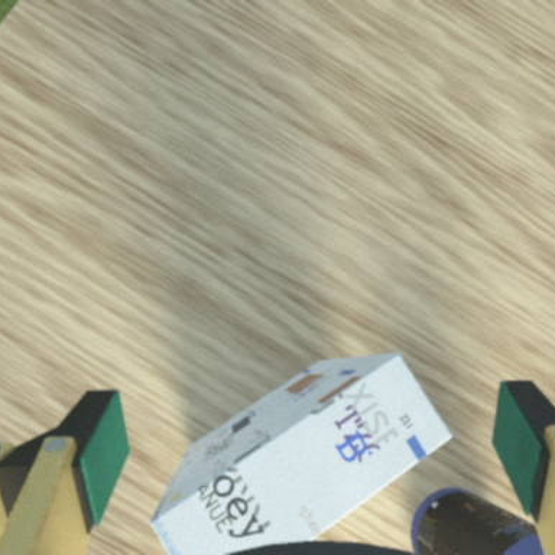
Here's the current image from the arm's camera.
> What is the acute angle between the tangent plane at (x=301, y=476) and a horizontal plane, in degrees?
Approximately 0 degrees
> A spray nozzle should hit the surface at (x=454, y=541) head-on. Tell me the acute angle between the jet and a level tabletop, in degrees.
Approximately 0 degrees
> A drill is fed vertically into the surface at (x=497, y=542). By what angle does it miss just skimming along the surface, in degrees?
Approximately 0 degrees
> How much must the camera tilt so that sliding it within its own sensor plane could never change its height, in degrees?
Approximately 11 degrees
